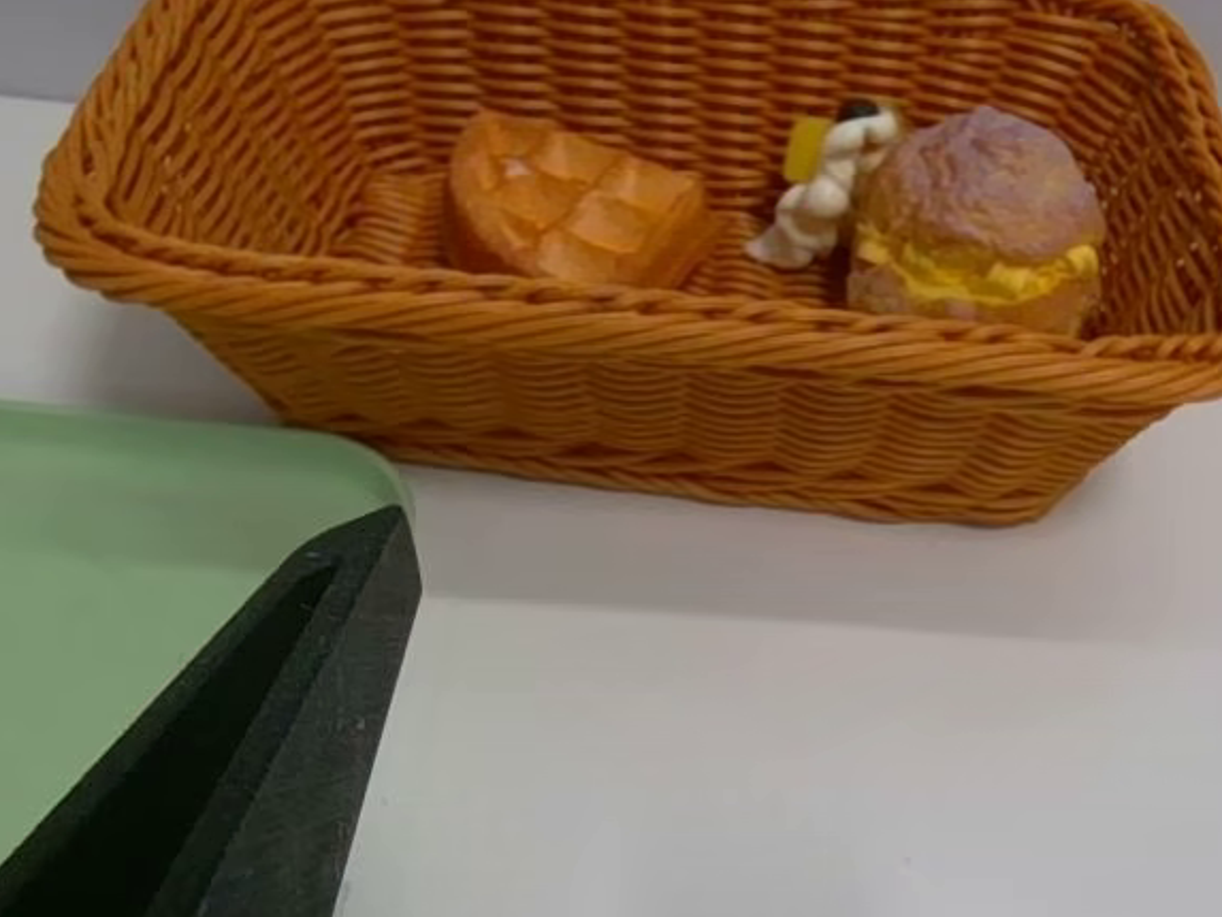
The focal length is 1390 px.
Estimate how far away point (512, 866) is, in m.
0.314
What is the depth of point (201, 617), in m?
0.346
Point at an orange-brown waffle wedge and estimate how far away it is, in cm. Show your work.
Pixel: (576, 214)
Opposite edges: (448, 187), (710, 217)
Apparent size = √((710 - 448)² + (217 - 187)²) = 264 px
Real size ≈ 7.6 cm
Depth = focal length · real size / apparent size = 1390 · 7.6 / 264 = 40.0 cm
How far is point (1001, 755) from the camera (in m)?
0.352
